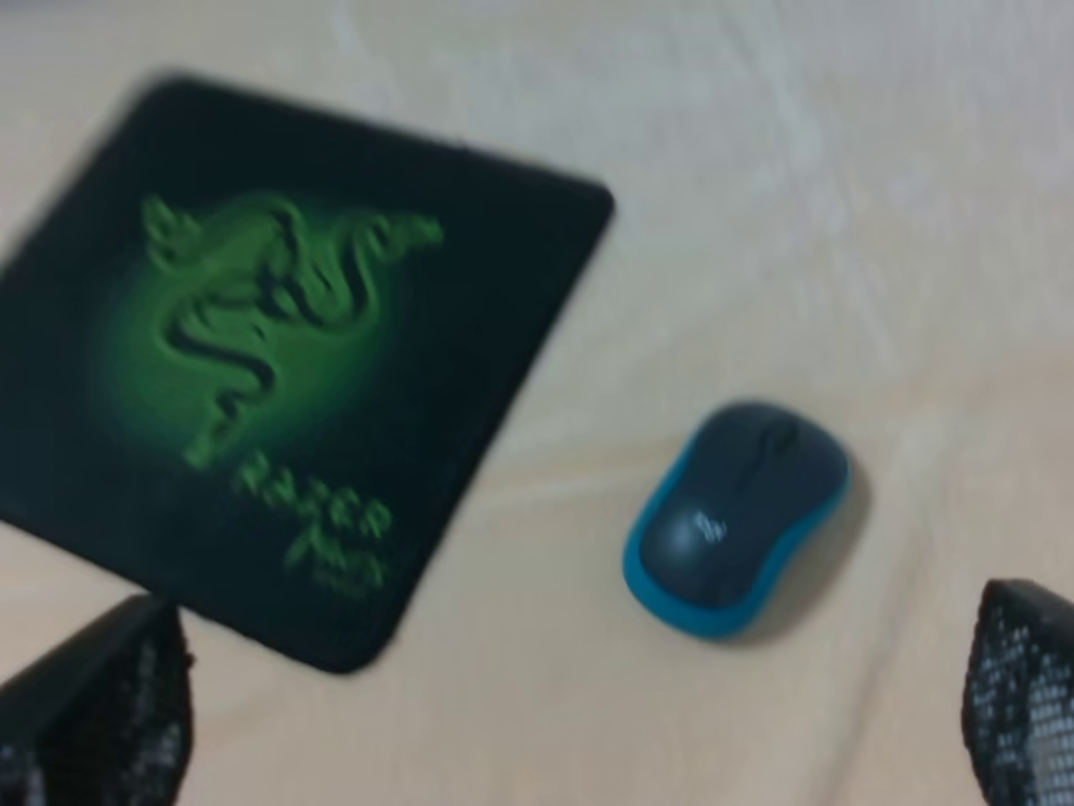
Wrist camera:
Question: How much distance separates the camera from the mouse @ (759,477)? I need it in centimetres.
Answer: Roughly 35.9 centimetres.

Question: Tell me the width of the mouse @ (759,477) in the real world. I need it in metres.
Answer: Around 0.053 metres, I'd say.

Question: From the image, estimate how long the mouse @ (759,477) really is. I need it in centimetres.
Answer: close to 9.2 centimetres

